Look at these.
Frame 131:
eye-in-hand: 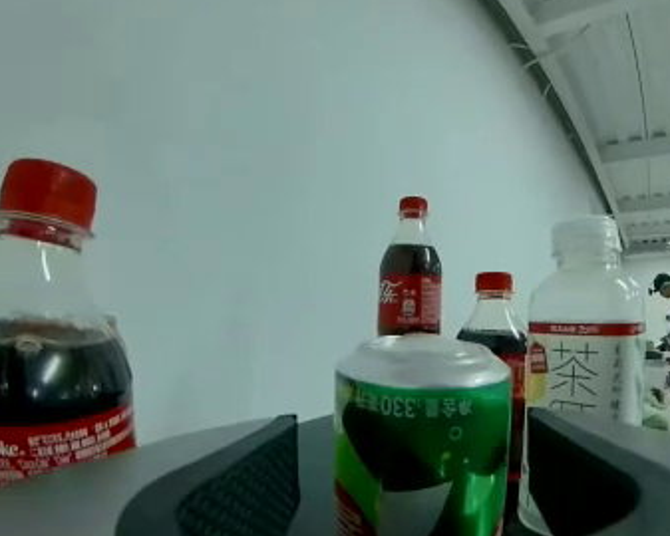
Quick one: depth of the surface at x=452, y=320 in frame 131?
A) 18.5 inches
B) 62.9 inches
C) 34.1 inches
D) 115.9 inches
C) 34.1 inches
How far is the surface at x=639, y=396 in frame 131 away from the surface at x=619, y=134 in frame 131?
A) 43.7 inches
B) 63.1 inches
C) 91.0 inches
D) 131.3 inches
D) 131.3 inches
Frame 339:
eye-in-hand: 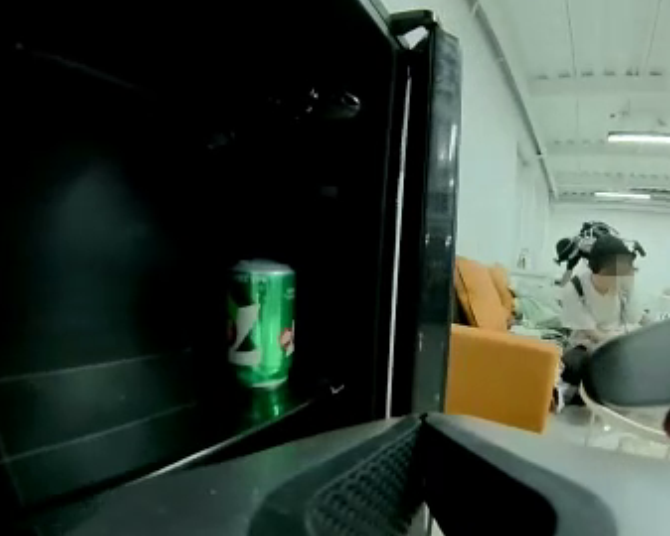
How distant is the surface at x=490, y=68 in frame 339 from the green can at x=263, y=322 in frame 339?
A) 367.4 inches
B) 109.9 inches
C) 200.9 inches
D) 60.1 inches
B) 109.9 inches
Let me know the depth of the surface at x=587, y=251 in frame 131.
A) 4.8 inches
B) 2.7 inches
A) 4.8 inches
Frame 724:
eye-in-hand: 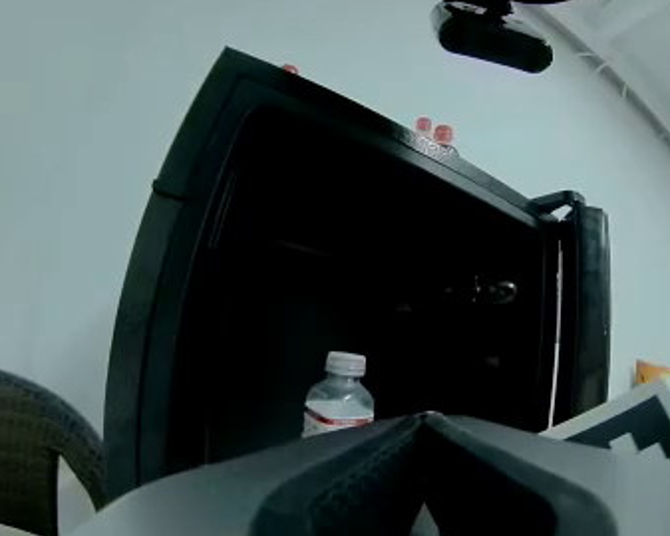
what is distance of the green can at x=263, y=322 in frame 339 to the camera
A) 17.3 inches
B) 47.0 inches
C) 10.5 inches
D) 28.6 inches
C) 10.5 inches
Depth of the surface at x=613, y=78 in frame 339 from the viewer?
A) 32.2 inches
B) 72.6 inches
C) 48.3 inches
B) 72.6 inches
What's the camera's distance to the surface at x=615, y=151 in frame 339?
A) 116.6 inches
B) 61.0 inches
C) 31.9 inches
A) 116.6 inches
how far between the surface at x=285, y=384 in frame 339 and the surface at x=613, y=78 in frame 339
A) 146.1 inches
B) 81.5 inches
A) 146.1 inches
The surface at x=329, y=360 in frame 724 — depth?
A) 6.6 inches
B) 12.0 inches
B) 12.0 inches
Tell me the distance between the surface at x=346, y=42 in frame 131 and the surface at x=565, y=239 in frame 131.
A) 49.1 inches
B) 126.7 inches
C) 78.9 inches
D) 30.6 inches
D) 30.6 inches
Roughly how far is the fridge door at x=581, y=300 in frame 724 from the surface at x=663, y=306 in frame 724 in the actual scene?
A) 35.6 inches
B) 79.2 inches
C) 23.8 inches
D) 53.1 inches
B) 79.2 inches
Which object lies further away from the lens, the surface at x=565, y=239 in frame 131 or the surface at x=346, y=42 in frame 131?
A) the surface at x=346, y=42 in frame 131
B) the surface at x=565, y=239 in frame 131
A) the surface at x=346, y=42 in frame 131
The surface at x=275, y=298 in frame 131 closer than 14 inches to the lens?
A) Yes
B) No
B) No
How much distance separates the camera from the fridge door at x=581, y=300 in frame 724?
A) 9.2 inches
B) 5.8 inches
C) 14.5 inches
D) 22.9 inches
A) 9.2 inches
